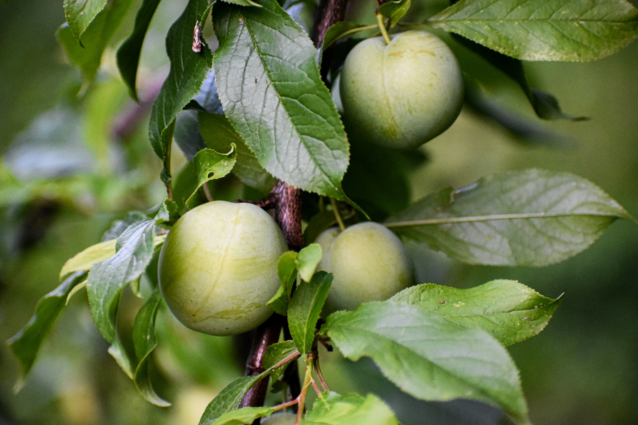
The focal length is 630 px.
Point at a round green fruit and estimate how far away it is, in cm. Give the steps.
Pixel: (221, 267)
Endpoints: (201, 331), (241, 203)
Size in the image = sqrt((241 - 201)**2 + (331 - 203)**2) = 134 px
Physical size ~ 4.0 cm
Depth = focal length * physical size / size in the image = 630 * 4.0 / 134 = 18.8 cm
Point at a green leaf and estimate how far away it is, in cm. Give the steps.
Pixel: (511, 218)
Endpoints: (386, 226), (626, 211)
Size in the image = sqrt((626 - 386)**2 + (226 - 211)**2) = 240 px
Physical size ~ 9.0 cm
Depth = focal length * physical size / size in the image = 630 * 9.0 / 240 = 23.6 cm
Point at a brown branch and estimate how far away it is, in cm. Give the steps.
Pixel: (257, 359)
Endpoints: (257, 422), (272, 315)
Size in the image = sqrt((272 - 257)**2 + (422 - 315)**2) = 108 px
Physical size ~ 3.5 cm
Depth = focal length * physical size / size in the image = 630 * 3.5 / 108 = 20.4 cm
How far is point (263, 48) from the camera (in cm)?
19.4
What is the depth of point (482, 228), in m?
0.242
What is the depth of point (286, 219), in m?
0.215
